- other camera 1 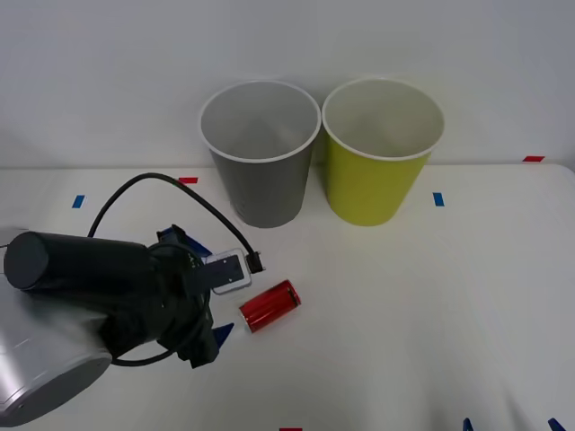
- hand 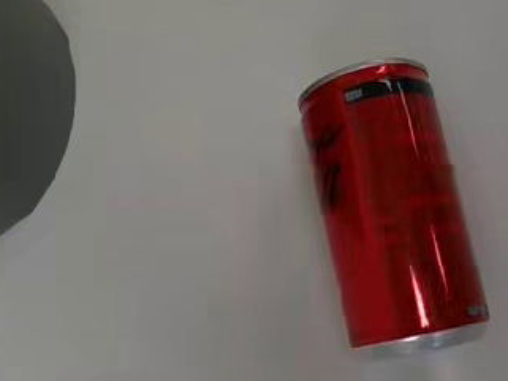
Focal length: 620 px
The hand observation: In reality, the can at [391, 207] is 5 centimetres wide.
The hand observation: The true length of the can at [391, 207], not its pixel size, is 10 centimetres.
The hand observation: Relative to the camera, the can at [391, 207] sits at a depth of 22 centimetres.
